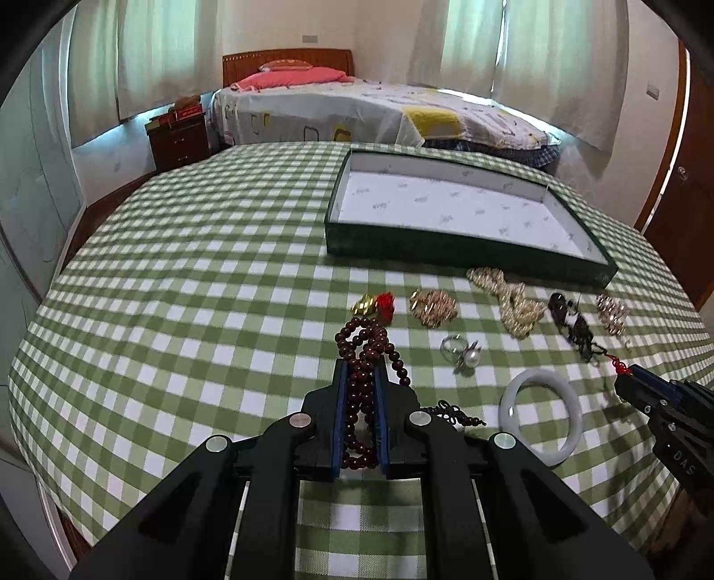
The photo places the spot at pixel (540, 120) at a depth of 46.2 inches.
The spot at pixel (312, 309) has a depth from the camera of 7.7 inches.
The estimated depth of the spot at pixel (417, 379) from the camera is 6.3 inches.
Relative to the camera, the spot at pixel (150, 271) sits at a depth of 8.5 inches.
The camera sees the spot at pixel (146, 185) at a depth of 14.4 inches.
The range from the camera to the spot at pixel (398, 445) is 2.6 inches.
